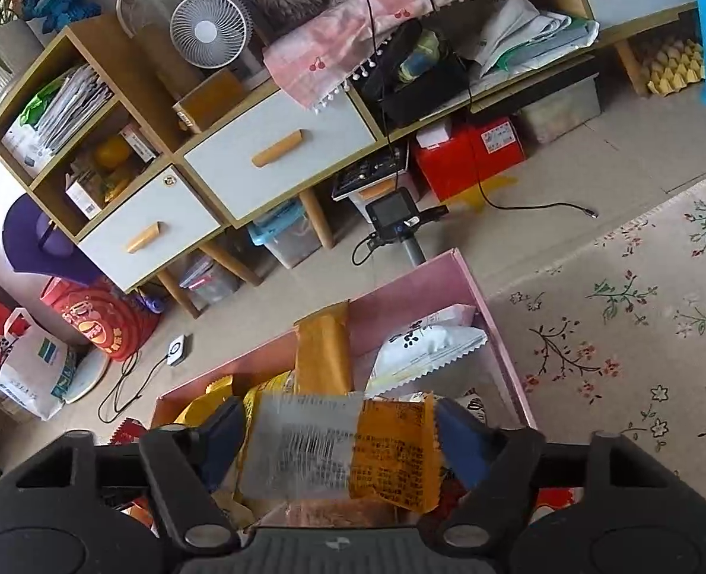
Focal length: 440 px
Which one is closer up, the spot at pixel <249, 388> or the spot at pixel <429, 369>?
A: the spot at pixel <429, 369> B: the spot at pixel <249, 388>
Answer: A
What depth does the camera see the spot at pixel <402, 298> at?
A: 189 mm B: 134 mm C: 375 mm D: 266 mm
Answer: D
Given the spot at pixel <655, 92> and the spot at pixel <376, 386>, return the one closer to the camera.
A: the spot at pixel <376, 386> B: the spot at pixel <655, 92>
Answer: A
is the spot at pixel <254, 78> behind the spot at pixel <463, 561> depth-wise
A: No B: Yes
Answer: B
